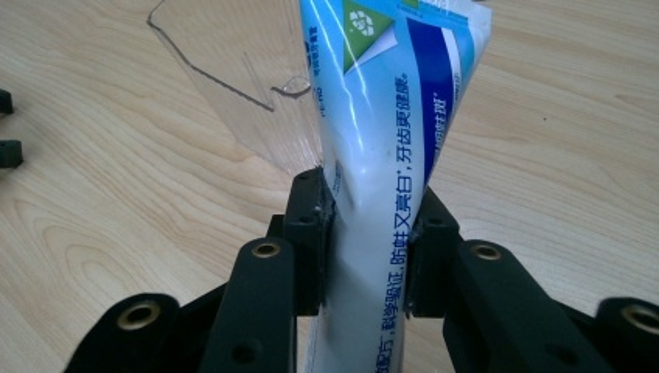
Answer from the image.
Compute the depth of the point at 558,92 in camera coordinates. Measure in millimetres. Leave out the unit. 238
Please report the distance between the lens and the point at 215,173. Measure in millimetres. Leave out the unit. 250
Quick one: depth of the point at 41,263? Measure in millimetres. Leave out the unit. 238
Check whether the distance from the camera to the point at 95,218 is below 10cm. no
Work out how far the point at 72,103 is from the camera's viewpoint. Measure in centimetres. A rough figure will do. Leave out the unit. 31
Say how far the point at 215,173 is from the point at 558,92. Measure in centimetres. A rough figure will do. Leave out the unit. 25
